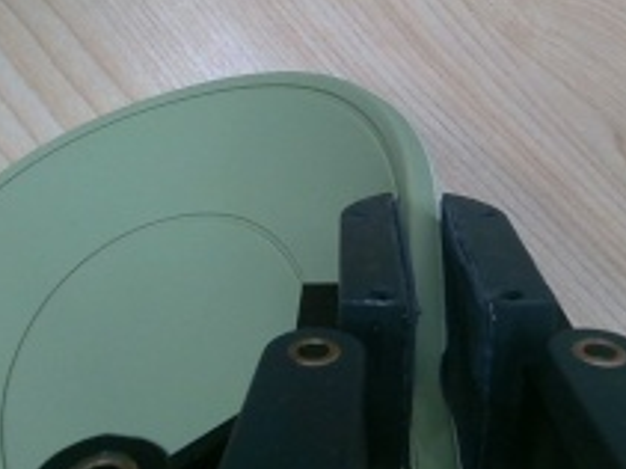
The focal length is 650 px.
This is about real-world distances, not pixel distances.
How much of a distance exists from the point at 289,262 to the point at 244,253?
13 millimetres

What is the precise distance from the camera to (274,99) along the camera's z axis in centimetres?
16.8

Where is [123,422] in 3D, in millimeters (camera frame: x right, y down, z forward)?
(-43, 43, 152)

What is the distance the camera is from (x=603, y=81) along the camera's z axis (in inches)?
7.52

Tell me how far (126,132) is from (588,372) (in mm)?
142

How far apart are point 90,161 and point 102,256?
0.027m

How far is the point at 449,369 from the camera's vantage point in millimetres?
86

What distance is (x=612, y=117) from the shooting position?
0.612 feet

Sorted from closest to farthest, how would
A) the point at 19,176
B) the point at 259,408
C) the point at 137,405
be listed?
the point at 259,408
the point at 137,405
the point at 19,176

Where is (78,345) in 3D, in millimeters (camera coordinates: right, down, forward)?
(-56, 27, 162)

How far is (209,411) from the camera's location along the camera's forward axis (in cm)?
14.9

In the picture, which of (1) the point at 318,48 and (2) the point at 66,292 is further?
(1) the point at 318,48

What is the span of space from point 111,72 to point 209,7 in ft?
0.126

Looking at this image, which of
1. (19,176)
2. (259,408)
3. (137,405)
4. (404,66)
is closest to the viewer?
(259,408)

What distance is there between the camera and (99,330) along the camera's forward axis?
0.163m

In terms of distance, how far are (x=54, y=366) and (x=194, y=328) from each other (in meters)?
0.034

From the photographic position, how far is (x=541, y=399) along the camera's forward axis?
7.0cm

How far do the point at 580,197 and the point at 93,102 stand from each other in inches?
5.92

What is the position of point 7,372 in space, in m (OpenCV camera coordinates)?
(-0.072, 0.033, 0.160)

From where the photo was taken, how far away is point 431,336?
0.089m

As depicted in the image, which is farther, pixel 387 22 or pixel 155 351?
pixel 387 22

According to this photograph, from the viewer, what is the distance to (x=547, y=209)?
0.588 ft

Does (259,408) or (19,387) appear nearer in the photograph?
(259,408)
